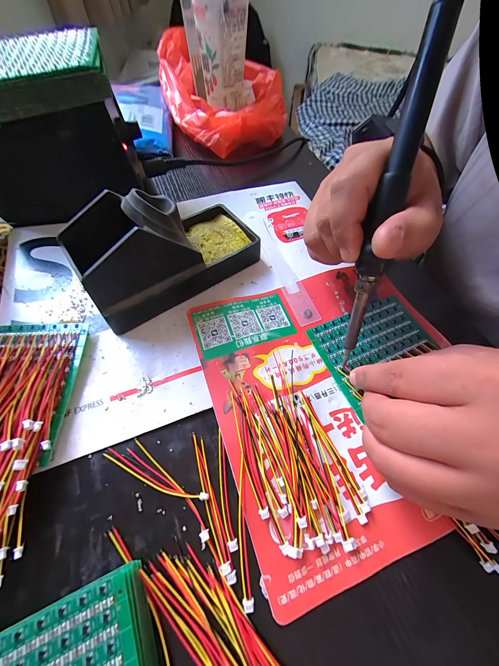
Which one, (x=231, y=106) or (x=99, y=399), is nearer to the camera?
(x=99, y=399)

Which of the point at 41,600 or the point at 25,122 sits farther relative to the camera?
the point at 25,122

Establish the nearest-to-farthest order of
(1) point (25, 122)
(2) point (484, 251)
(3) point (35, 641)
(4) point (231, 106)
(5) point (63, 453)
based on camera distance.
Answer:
(3) point (35, 641)
(5) point (63, 453)
(1) point (25, 122)
(2) point (484, 251)
(4) point (231, 106)

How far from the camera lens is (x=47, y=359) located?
17.4 centimetres

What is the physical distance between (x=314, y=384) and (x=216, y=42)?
1.350 ft

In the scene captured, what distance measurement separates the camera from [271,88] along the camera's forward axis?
0.354 meters

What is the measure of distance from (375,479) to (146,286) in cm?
20.9

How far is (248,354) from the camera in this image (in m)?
0.187

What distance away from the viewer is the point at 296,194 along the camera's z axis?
0.299 meters

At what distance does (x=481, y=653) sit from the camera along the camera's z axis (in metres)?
0.120

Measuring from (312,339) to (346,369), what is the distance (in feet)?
0.114

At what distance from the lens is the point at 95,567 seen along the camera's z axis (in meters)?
0.128

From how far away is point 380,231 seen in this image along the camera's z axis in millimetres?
127

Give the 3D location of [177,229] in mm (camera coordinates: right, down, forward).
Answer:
(-54, -77, 179)

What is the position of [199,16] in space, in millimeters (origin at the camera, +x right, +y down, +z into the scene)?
(-56, -350, 264)

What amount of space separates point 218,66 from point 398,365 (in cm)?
42.1

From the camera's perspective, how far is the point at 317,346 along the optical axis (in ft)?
0.637

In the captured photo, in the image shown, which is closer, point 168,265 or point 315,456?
point 315,456

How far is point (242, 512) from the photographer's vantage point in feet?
0.446

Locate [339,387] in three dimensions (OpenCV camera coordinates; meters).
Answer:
(0.068, 0.042, 0.182)

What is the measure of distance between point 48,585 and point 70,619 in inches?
1.26

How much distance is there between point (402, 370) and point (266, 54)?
1566 millimetres

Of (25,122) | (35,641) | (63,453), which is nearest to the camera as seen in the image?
(35,641)
